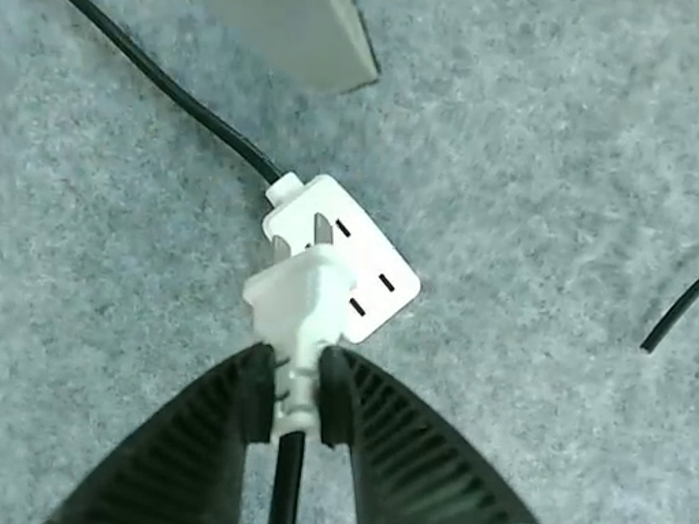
Operator: At what distance from the camera does the white socket at 370,268 appear, in cm? Round it. Use a full sentence.
Robot: From where the picture was taken, the white socket at 370,268 is about 19 centimeters away.
Operator: Kindly provide the distance between the white socket at 370,268 and the grey table at 547,84. I need it in cm. Round it. Use a full sentence.
Robot: Between the white socket at 370,268 and the grey table at 547,84, the distance is 9 centimeters.
Operator: How far is pixel 204,11 located from pixel 625,36, in cm? Round it. Tell me briefly.
Robot: Pixel 204,11 and pixel 625,36 sit about 15 centimeters from each other.
Operator: Looking at this photo, what's the depth of pixel 694,55, in cm? Round it. Tell me briefly.
Robot: The depth of pixel 694,55 is 22 centimeters.
Operator: What's the depth to pixel 625,36, in cm? Round it. Tell me briefly.
Robot: The photo places pixel 625,36 at a depth of 22 centimeters.
Operator: Report the depth value at pixel 471,379. I need it in cm. Round it. Tell me briefly.
Robot: Along the camera's viewing axis, pixel 471,379 is 21 centimeters out.
